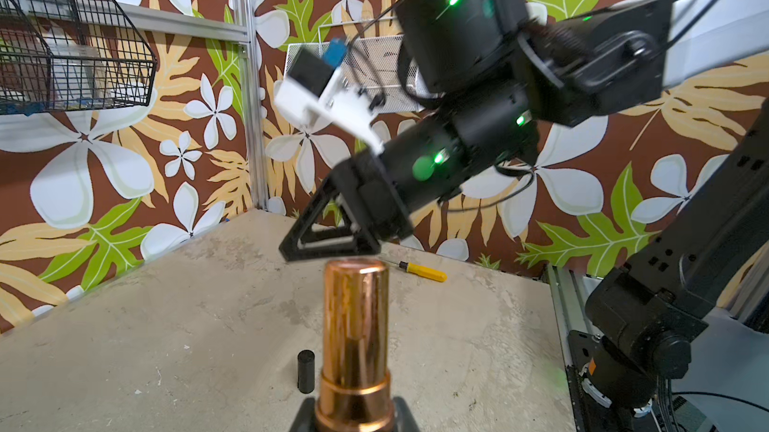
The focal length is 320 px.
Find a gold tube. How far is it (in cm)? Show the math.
Pixel: (354, 407)
Edges: (323, 352), (386, 352)
Span in the image = 386 − 323 = 63 px
True span ≈ 1.5 cm
Distance from the camera = focal length × true span / span in the image = 320 × 1.5 / 63 = 7.6 cm
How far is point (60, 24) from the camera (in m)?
0.443
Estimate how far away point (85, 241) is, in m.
0.539
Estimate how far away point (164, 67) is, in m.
0.602
